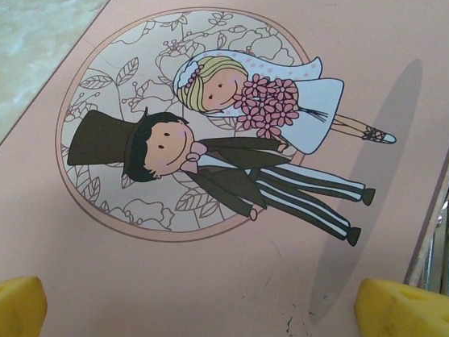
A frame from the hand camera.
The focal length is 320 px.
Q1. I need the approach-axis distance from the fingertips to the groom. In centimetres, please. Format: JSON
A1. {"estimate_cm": 4.1}

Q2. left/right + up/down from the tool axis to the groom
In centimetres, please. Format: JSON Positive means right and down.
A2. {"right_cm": 1.8, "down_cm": -1.9}

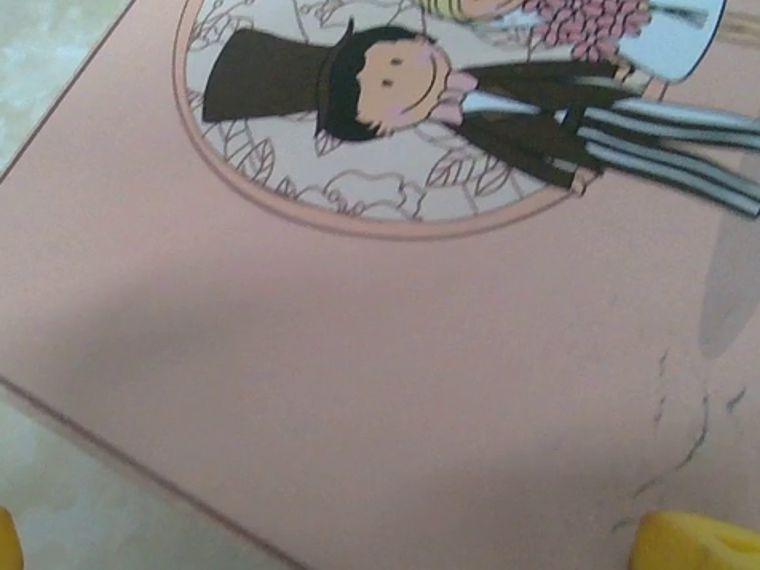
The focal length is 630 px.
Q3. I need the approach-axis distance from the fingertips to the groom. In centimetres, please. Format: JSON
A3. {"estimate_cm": 5.4}

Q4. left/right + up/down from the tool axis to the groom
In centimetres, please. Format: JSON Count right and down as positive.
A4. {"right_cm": 4.4, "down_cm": -5.3}

